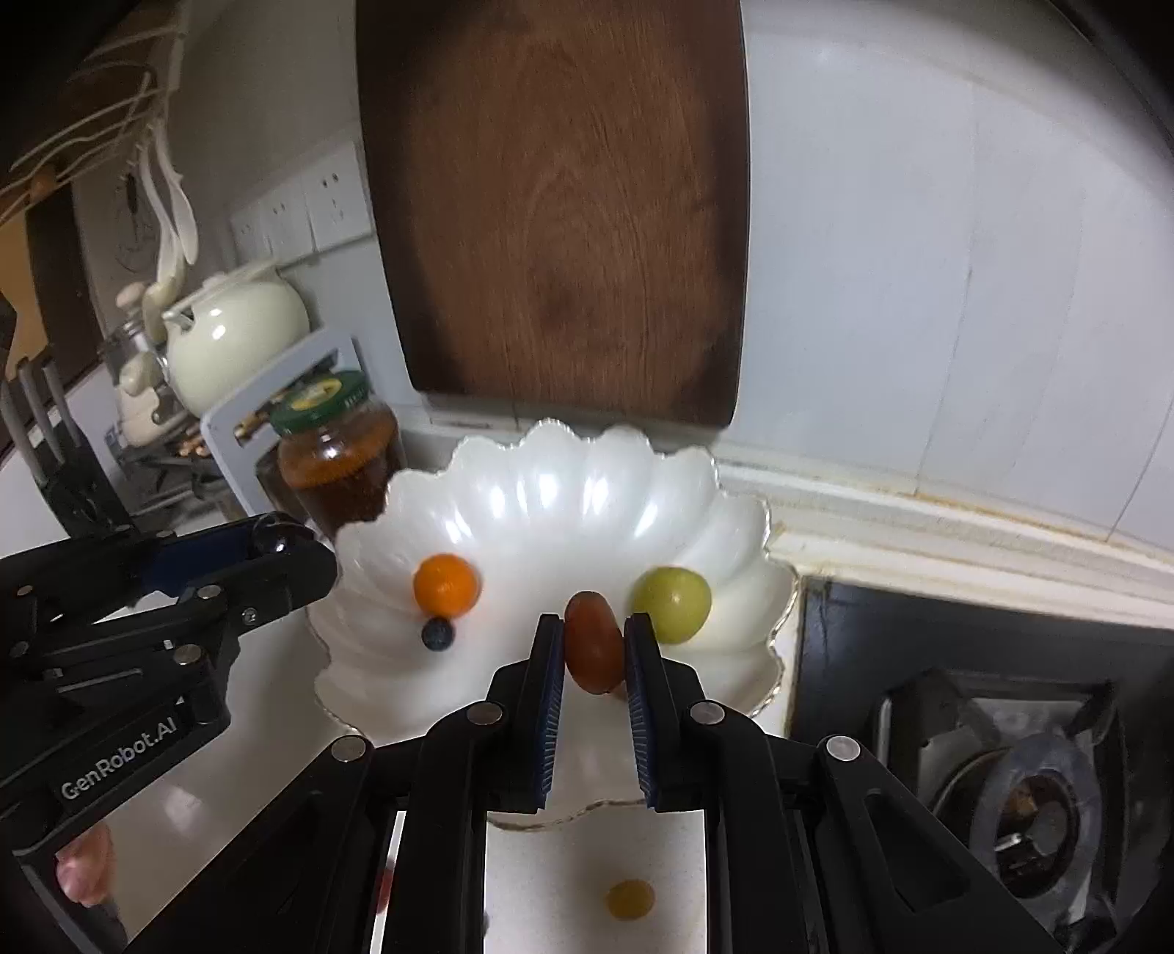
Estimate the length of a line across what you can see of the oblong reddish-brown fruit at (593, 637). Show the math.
True span ≈ 2.9 cm
Opposite edges: (592, 592), (595, 694)
Span in pixels = √((595 - 592)² + (694 - 592)²) = 102 px
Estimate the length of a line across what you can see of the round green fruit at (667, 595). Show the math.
True span ≈ 4.5 cm
Opposite edges: (645, 573), (700, 629)
Span in pixels = √((700 - 645)² + (629 - 573)²) = 78 px
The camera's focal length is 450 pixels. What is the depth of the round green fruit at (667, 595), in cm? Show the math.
Distance = focal length · true span / span in pixels = 450 · 4.5 / 78 = 26.0 cm
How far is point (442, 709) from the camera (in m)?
0.238
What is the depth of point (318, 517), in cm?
30.2
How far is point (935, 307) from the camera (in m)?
0.201
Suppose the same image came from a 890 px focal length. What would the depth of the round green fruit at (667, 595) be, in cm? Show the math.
Distance = focal length · true span / span in pixels = 890 · 4.5 / 78 = 51.3 cm
